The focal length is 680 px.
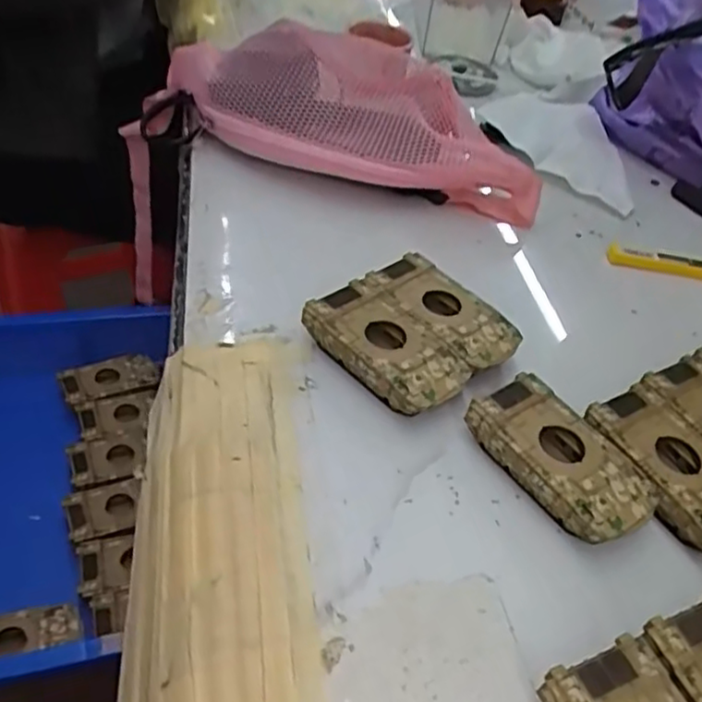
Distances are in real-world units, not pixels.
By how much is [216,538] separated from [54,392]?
0.473 metres

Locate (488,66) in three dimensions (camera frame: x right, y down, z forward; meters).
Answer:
(0.150, -0.310, 0.741)

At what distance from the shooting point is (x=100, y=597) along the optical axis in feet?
1.816

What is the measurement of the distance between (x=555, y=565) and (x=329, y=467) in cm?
11.9

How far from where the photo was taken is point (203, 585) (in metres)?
0.287

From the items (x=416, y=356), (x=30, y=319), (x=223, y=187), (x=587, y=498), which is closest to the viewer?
(x=587, y=498)

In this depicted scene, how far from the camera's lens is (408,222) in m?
0.543

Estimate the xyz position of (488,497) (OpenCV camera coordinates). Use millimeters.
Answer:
(71, 75, 349)

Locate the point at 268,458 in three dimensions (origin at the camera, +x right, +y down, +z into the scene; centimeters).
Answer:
(-4.1, 5.4, 34.1)

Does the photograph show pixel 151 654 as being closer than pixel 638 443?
Yes

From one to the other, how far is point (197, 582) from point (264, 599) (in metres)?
0.029

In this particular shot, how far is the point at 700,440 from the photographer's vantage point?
0.367m

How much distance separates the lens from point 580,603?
314 millimetres

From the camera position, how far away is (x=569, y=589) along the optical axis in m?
0.318

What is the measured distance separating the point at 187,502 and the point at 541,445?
179 millimetres

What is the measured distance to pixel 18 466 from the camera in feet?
2.394

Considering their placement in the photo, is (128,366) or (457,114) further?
(128,366)

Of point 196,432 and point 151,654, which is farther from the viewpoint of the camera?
point 196,432

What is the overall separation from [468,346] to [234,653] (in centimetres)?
21.1

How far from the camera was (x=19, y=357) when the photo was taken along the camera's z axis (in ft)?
2.244

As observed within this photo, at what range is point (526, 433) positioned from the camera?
0.353 metres

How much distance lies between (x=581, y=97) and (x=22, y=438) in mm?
692

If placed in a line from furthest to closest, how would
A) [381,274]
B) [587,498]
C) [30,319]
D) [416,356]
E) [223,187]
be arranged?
[30,319]
[223,187]
[381,274]
[416,356]
[587,498]
